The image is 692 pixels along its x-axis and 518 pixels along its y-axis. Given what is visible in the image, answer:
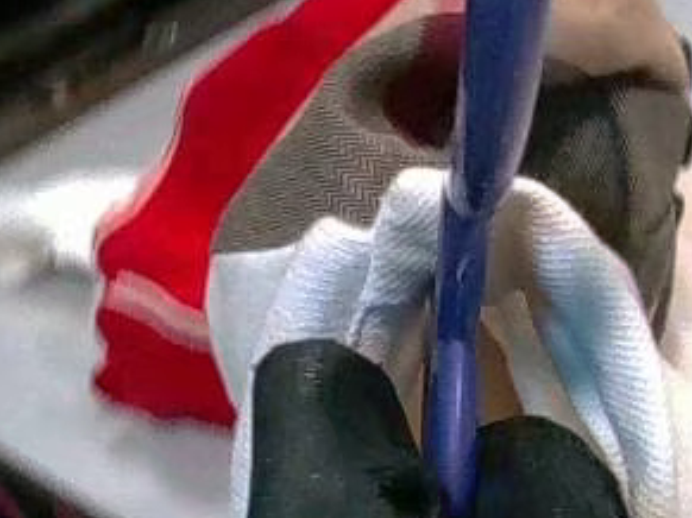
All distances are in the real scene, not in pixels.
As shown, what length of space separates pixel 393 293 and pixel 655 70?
9.2 cm

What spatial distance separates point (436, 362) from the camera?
0.303 ft

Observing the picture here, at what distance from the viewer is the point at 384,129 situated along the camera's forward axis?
131 mm

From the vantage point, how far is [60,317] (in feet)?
1.675

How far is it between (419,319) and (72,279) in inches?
18.83

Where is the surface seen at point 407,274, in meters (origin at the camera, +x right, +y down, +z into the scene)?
(0.006, 0.002, 0.102)

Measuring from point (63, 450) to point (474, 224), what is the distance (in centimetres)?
34.8

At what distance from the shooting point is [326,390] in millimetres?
83

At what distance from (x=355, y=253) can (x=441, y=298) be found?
0.055ft

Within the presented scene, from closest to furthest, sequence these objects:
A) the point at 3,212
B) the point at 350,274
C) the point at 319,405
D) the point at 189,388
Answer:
the point at 319,405 < the point at 350,274 < the point at 189,388 < the point at 3,212

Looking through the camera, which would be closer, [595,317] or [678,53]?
[595,317]

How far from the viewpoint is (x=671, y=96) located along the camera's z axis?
0.176 metres

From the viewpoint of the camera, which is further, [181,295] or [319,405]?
[181,295]

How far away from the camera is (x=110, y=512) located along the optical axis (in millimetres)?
352

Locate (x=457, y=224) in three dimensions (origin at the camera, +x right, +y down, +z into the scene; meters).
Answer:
(0.010, -0.003, 0.087)

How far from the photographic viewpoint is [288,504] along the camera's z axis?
6.8 cm

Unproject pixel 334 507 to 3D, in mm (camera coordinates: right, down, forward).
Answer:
(-1, 17, 67)

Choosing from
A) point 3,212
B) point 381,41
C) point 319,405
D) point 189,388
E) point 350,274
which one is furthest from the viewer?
point 3,212

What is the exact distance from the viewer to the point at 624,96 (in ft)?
0.553

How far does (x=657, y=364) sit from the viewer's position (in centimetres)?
10.3

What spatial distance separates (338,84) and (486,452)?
0.066 metres

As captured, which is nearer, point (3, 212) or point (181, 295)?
point (181, 295)
